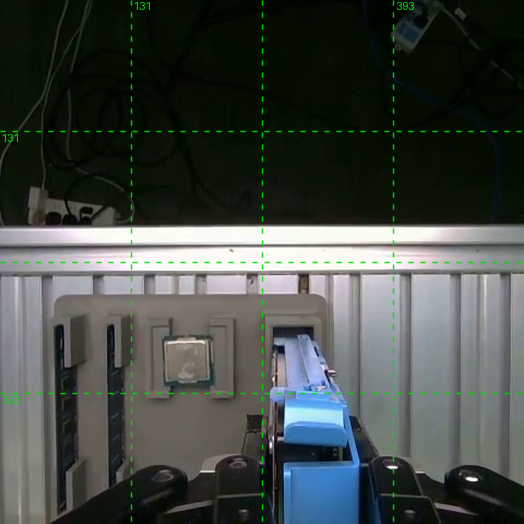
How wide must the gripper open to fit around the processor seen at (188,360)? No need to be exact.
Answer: 0.04 meters
